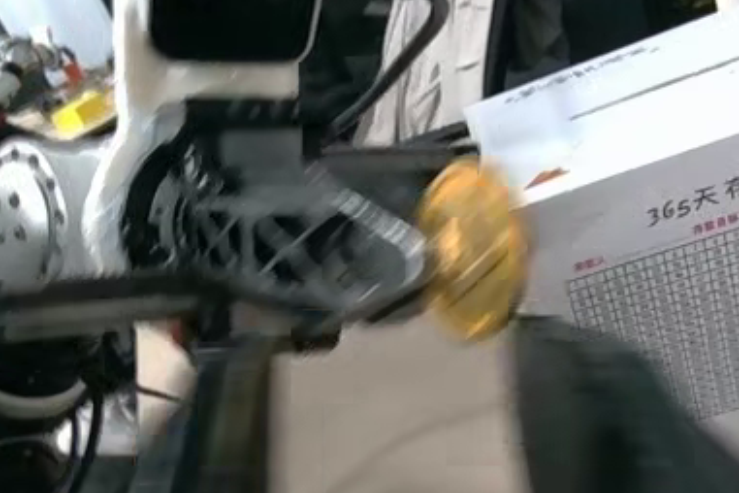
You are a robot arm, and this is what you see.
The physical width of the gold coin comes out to 14mm.
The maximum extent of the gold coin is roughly 28mm.
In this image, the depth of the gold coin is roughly 114mm.
